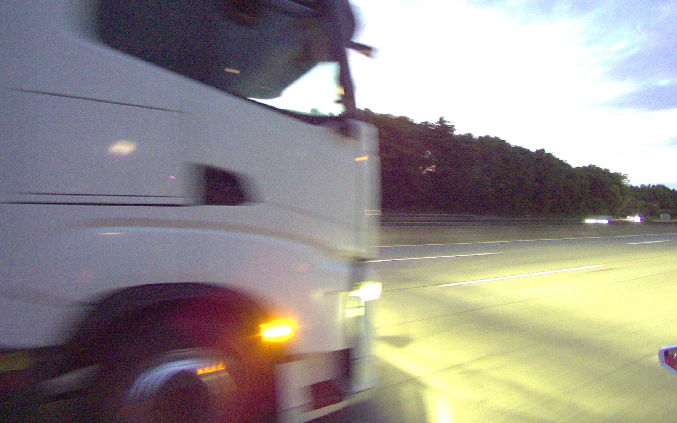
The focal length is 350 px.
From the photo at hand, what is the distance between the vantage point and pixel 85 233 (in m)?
1.65

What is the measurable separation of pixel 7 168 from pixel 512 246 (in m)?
17.7

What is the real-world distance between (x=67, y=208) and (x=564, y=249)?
18.2 metres

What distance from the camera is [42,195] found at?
153 centimetres

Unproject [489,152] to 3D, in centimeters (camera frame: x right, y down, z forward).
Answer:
(2516, -1001, 5861)

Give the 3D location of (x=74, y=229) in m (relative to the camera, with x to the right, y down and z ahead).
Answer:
(-1.23, 0.07, 1.61)

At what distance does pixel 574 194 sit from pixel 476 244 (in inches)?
2819

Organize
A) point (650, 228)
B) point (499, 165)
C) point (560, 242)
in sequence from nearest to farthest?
1. point (560, 242)
2. point (650, 228)
3. point (499, 165)

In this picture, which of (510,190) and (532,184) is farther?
(532,184)

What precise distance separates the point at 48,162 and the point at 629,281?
35.0 ft

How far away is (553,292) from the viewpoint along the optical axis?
22.9 ft

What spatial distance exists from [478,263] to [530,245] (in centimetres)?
828

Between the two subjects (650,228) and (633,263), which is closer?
(633,263)

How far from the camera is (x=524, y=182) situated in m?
63.1

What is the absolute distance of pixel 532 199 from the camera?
6978cm

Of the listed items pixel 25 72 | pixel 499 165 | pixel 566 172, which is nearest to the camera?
pixel 25 72

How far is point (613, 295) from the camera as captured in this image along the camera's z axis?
22.4ft

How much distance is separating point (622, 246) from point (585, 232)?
10043 millimetres

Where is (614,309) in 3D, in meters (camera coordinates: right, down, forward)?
(4.51, 1.52, 5.73)

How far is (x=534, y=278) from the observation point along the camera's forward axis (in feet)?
27.6

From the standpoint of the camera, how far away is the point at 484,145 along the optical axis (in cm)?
5868

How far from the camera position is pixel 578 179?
73572 millimetres

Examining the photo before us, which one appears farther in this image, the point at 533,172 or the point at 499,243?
the point at 533,172
